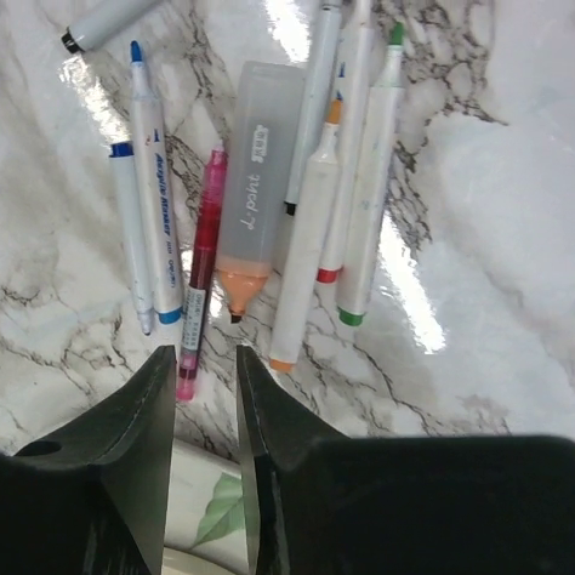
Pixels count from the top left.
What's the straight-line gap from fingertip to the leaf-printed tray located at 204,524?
~15.3 cm.
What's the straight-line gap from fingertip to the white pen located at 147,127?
~9.3 cm.
